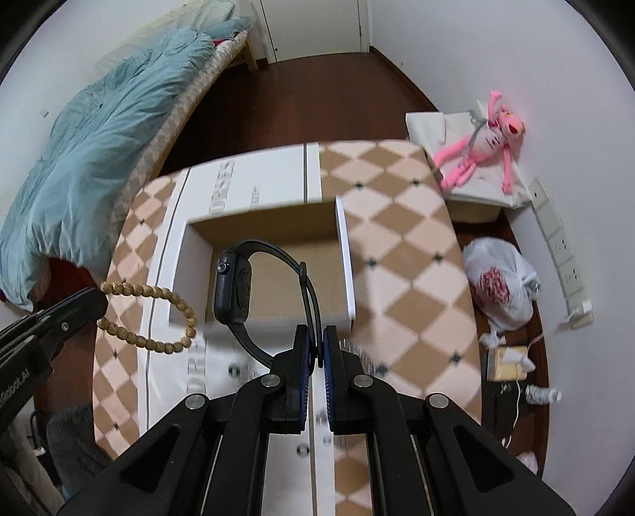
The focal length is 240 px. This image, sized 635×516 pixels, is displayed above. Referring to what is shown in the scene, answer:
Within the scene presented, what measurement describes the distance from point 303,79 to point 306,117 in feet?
1.93

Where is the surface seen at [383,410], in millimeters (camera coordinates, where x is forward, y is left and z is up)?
(62, -20, -42)

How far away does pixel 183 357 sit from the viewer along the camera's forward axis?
259 mm

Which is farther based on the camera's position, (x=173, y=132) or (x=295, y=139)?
(x=295, y=139)

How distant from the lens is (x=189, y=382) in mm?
245

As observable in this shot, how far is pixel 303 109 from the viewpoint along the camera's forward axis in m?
1.17

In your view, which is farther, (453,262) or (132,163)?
(132,163)

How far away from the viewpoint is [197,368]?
9.92 inches

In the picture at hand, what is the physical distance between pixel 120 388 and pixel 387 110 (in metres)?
1.52

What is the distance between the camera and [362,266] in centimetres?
27.8

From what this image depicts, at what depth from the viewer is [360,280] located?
27.2 centimetres

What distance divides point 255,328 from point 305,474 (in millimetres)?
171

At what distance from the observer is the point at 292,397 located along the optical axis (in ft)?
0.24

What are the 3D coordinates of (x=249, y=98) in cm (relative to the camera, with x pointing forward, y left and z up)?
(132.6, 44.9, 117.1)

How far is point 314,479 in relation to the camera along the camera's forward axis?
18.9cm

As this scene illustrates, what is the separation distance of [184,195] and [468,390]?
50.0 centimetres

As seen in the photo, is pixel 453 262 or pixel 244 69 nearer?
pixel 453 262
